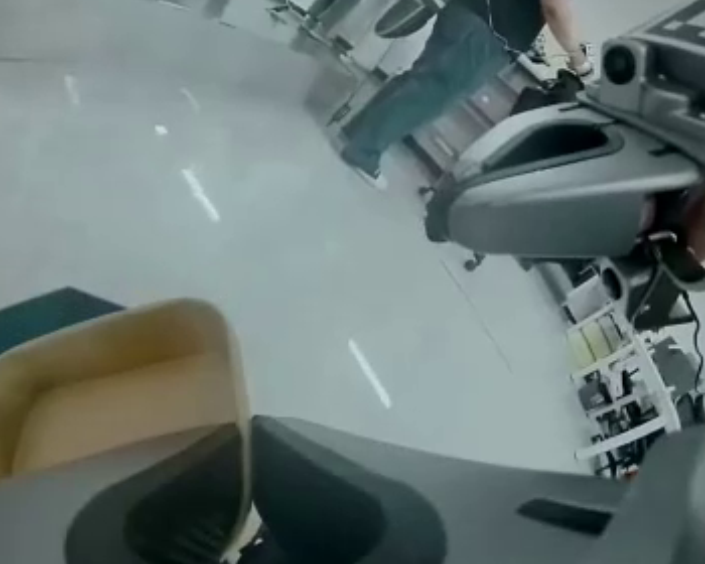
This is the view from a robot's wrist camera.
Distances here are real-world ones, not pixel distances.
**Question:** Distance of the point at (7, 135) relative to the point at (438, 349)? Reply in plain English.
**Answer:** About 1.507 metres apart.

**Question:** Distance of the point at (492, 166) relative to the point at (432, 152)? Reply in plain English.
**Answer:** About 3.016 metres apart.

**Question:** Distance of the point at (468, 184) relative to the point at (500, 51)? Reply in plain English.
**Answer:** About 1.569 metres apart.

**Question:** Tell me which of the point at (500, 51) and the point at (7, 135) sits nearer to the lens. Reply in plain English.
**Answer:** The closer one is the point at (7, 135).

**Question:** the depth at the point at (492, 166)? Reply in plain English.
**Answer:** Maybe 0.129 metres.

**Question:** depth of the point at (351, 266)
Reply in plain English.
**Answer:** Roughly 1.060 metres.

